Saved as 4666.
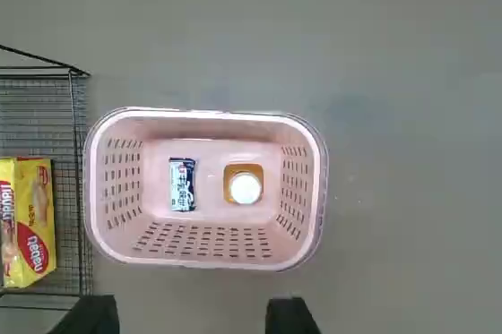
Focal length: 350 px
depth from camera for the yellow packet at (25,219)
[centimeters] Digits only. 54.2
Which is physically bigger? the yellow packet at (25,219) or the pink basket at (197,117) pink basket
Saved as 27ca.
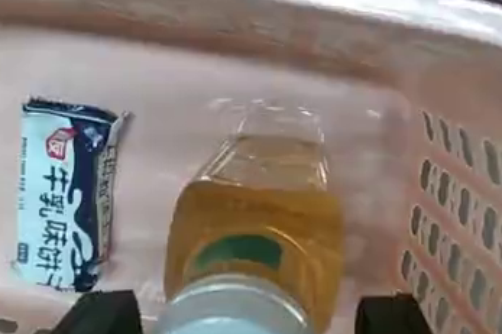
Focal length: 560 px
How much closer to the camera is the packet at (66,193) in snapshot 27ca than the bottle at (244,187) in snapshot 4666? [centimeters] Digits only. 17.3
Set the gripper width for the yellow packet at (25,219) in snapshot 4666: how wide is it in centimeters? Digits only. 9.0
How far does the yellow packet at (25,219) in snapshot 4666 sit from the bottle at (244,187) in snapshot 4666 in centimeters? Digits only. 35.7
